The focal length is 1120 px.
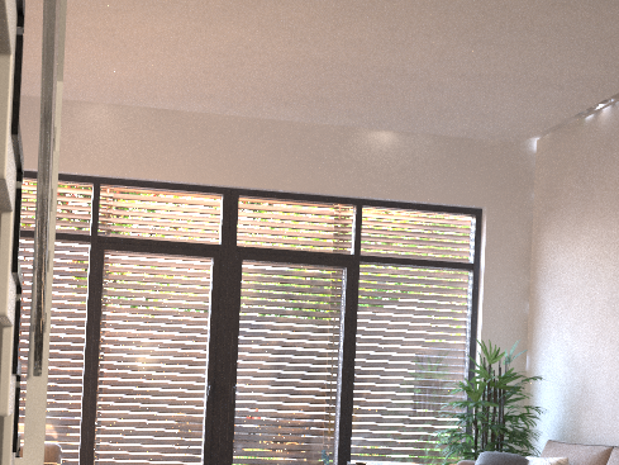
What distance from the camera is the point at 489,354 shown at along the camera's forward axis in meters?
9.96

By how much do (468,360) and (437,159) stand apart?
1800 millimetres

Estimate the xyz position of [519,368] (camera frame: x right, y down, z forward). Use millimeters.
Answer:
(1873, 1208, 10013)

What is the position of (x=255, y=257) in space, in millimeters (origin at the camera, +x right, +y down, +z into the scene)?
(-469, 220, 9689)

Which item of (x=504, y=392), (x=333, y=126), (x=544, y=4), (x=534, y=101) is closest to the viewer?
(x=544, y=4)

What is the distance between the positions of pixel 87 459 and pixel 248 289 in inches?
78.8

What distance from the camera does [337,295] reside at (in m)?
9.90

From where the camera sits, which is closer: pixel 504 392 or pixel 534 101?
pixel 534 101

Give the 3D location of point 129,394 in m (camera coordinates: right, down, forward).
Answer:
(-1.52, 1.37, 9.37)

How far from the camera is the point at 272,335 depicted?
972 cm

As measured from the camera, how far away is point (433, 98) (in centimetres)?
861

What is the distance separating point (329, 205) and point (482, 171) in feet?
4.60

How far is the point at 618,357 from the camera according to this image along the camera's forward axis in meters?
8.44

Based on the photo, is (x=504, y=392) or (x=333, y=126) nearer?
(x=504, y=392)

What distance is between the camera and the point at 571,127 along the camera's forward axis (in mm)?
9650

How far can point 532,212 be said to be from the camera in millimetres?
10229

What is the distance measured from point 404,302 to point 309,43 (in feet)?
10.7

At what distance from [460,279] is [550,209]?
0.99 metres

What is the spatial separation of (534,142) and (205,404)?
3767 mm

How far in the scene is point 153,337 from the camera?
9.48 m

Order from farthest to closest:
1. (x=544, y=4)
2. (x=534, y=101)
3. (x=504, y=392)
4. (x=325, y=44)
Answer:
1. (x=504, y=392)
2. (x=534, y=101)
3. (x=325, y=44)
4. (x=544, y=4)

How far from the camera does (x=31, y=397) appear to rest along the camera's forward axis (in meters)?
2.66

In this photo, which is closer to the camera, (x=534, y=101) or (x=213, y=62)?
(x=213, y=62)
